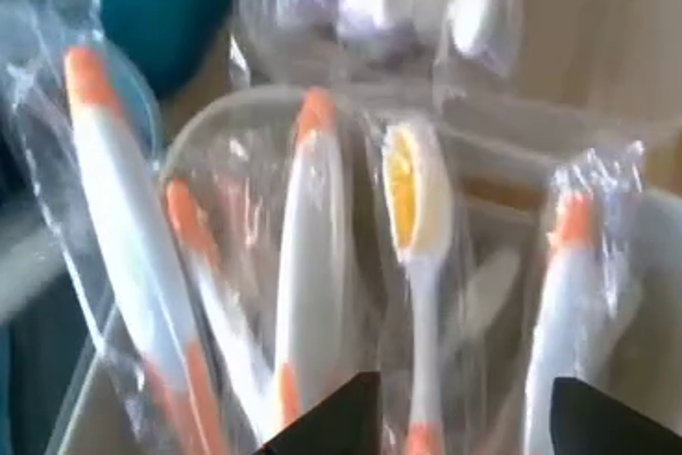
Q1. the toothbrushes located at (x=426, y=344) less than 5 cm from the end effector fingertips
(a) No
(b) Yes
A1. b

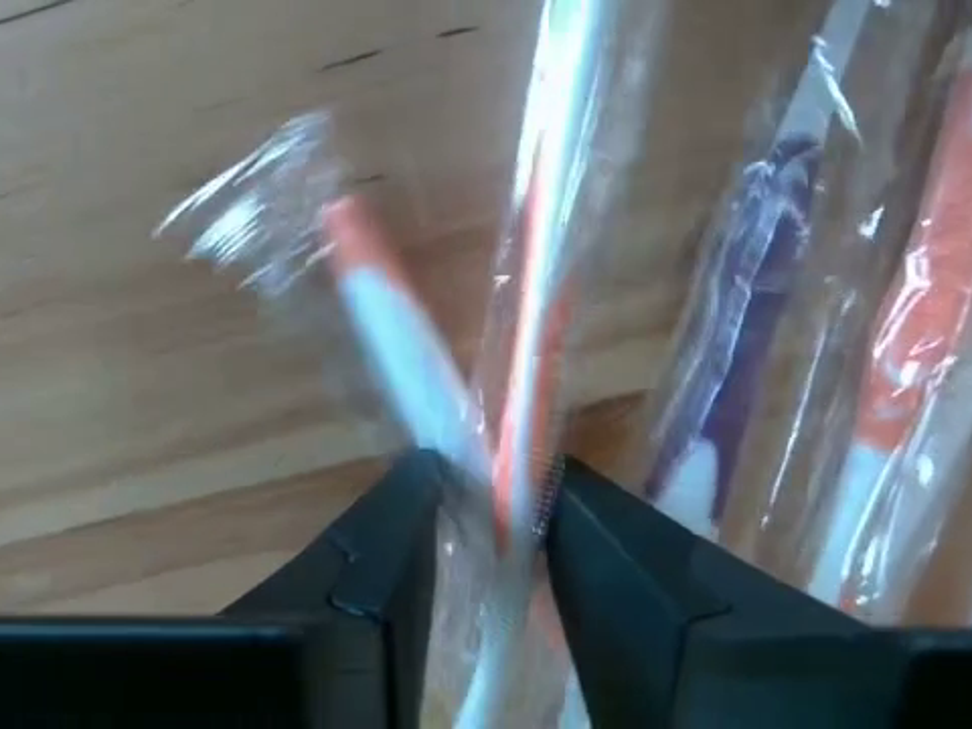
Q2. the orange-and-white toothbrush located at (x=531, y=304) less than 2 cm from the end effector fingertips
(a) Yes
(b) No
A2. b

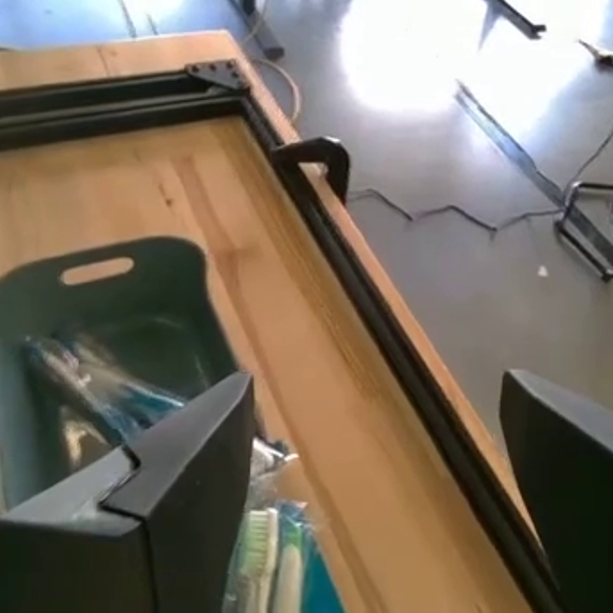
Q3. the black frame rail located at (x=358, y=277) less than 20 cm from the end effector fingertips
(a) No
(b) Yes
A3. a

